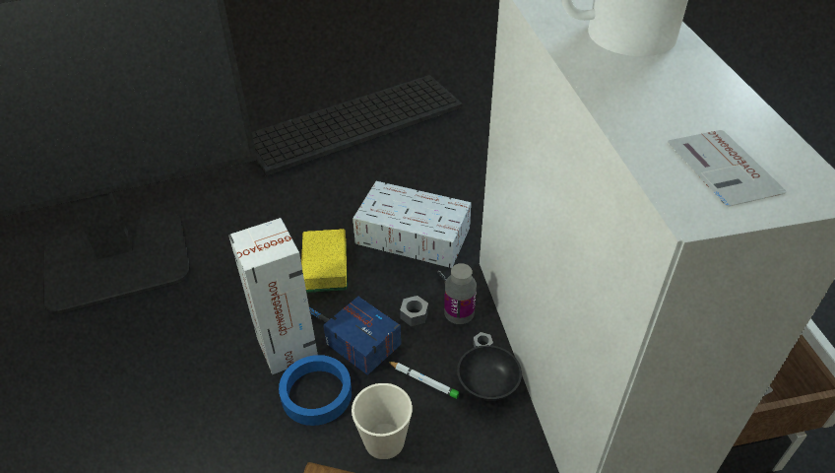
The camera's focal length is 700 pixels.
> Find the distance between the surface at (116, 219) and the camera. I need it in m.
1.090 m
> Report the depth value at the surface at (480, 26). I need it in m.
1.699 m
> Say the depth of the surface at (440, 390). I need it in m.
0.950 m
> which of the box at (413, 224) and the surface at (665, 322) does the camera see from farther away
the box at (413, 224)
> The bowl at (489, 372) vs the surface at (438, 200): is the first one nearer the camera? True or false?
true
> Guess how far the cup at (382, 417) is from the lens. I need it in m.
0.909 m
